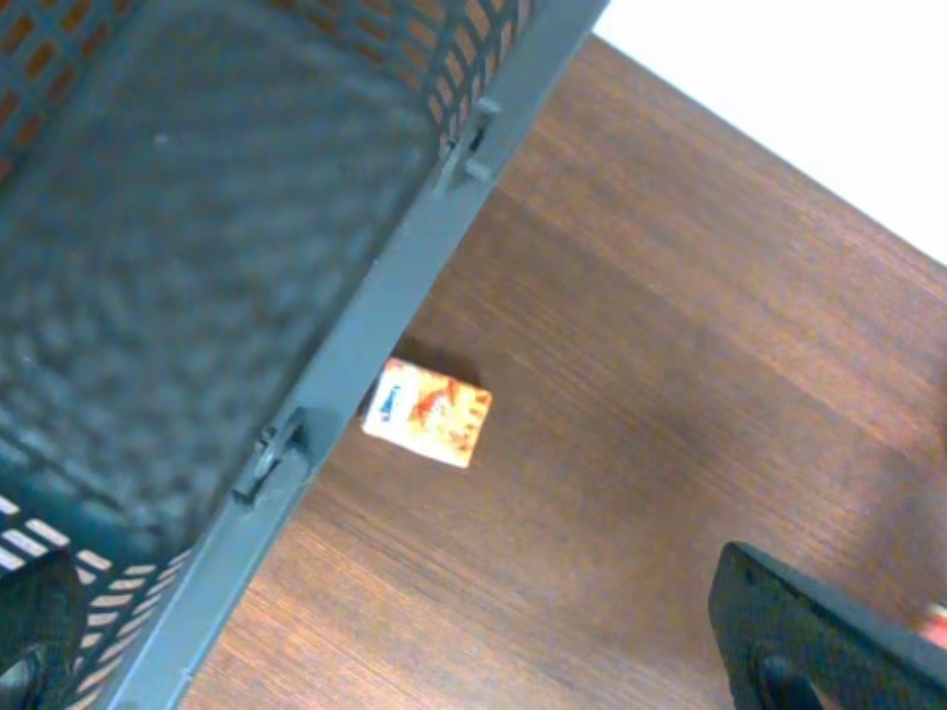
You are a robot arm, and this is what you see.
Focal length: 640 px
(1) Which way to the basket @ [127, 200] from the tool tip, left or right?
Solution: left
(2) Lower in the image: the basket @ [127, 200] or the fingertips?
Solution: the fingertips
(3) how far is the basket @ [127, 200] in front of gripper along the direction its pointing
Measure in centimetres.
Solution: 35.6
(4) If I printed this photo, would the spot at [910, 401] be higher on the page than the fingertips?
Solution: yes
